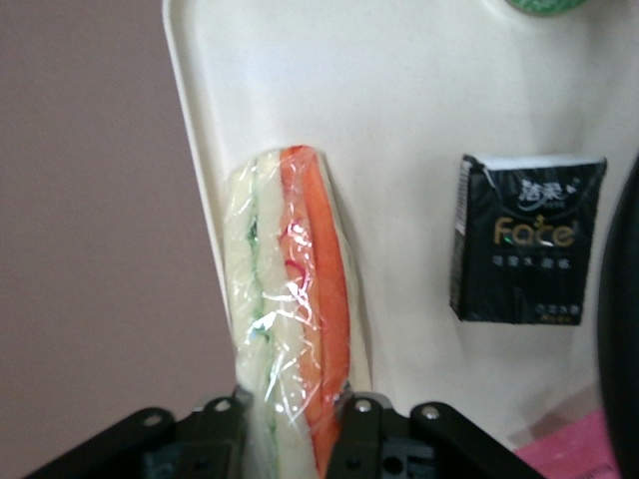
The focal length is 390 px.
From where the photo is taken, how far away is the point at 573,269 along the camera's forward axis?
0.523 ft

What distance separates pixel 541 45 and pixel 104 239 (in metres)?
0.237

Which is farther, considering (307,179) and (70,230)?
(70,230)

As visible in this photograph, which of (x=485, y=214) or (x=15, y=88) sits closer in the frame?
(x=485, y=214)

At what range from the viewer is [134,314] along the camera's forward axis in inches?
8.50

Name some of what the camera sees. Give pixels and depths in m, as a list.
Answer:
- tray [399, 150]: 0.184 m
- sandwich [291, 300]: 0.138 m
- black packet [524, 240]: 0.159 m

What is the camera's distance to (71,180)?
0.205m

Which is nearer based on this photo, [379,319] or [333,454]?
[333,454]

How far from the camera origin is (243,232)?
0.159 m

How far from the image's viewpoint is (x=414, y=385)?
20.6 centimetres

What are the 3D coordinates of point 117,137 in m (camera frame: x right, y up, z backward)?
(-0.107, 0.053, -0.198)

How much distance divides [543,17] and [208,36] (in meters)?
0.152

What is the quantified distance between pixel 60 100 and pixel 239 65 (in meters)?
0.097

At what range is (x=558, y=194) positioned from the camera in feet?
0.506

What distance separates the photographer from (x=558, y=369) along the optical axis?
196mm

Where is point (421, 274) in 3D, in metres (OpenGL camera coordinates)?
(0.049, -0.018, -0.194)

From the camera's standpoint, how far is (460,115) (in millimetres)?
179
